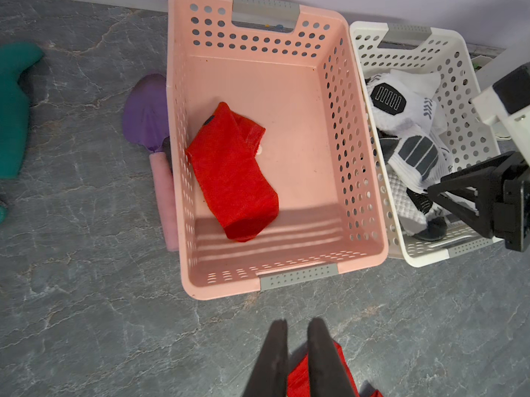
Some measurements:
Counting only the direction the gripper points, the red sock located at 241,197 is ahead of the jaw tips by 20.6 cm.
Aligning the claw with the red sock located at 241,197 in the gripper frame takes 6.2 cm to the left and 5.4 cm down.
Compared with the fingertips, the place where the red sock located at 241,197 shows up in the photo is higher.
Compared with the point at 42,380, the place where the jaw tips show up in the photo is higher.
